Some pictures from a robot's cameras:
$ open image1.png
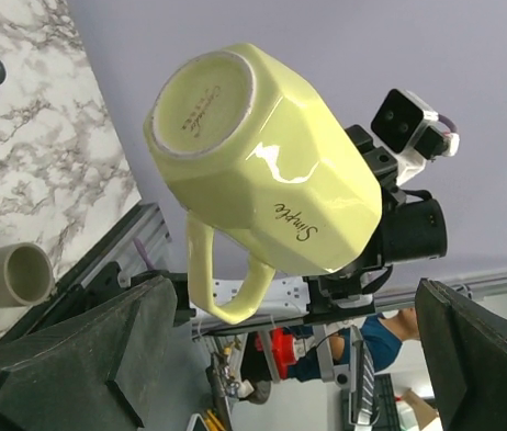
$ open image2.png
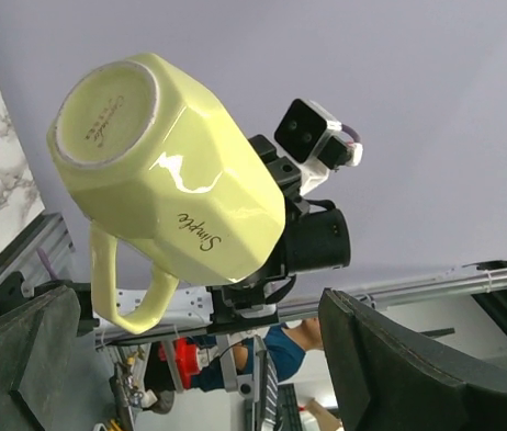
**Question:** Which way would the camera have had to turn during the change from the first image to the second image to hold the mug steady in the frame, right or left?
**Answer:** left

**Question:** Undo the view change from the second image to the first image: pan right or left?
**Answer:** right

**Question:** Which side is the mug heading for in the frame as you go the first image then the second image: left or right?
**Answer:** left

